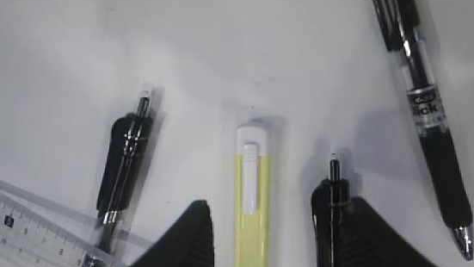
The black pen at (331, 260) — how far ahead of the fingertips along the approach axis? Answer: Estimated 3.8 cm.
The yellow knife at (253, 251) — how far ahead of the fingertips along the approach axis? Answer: Estimated 4.2 cm.
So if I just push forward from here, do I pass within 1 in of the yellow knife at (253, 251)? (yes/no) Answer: No
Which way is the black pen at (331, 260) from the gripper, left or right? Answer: Going by the photo, right.
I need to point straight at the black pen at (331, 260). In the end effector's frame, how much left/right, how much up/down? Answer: It's 2.5 cm right and 5.3 cm down.
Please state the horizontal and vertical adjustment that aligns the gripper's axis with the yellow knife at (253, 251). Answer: It's 0.8 cm left and 5.2 cm down.
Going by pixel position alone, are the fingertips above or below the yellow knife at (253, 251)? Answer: The fingertips appear above the yellow knife at (253, 251) in the picture.
